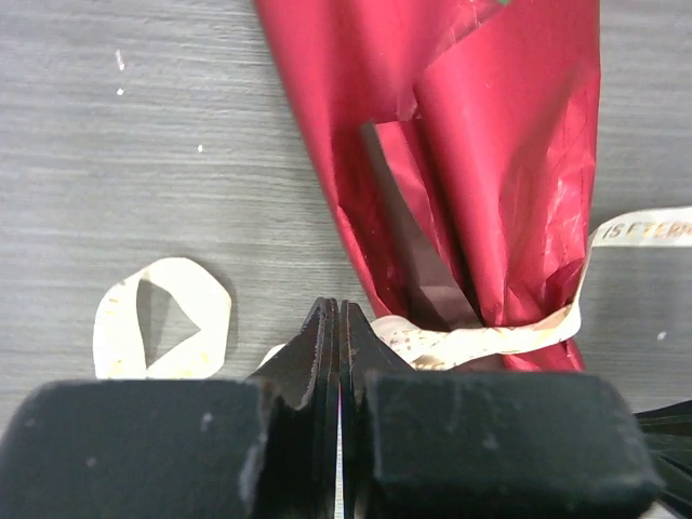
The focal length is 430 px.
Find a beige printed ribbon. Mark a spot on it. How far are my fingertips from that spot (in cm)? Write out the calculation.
Where the fingertips would meet: at (337, 314), depth ~ 14.9 cm
Beige printed ribbon: at (198, 357), depth ~ 25.6 cm
Ahead = object depth - fingertip depth = 25.6 - 14.9 = 10.7 cm
Right of the fingertips ~ -8.6 cm
Down from the fingertips ~ 3.9 cm
Total distance = sqrt(ahead**2 + right**2 + down**2) = sqrt(10.7**2 + (-8.6)**2 + 3.9**2) = 14.3 cm
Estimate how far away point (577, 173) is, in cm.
21.4
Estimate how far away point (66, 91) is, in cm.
24.6
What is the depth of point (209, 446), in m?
0.031
